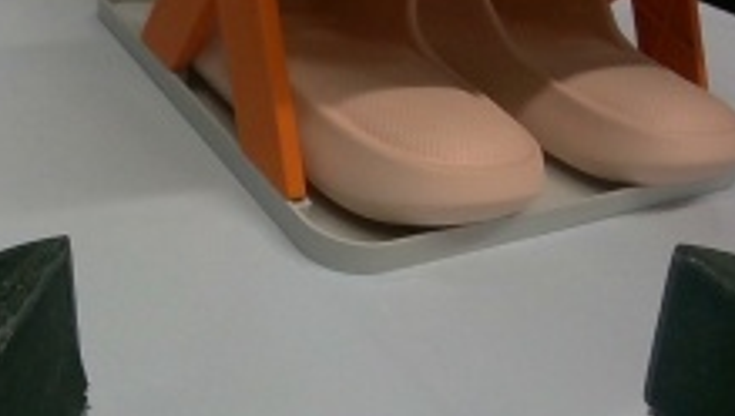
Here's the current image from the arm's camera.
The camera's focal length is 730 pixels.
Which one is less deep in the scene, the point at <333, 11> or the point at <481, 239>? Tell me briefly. The point at <481, 239> is closer to the camera.
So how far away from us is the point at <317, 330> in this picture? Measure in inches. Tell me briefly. Estimated at 8.4 in.
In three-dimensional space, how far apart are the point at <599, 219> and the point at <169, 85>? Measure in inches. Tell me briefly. approx 7.4 in
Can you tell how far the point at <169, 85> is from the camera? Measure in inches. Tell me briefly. 12.4 in or so.
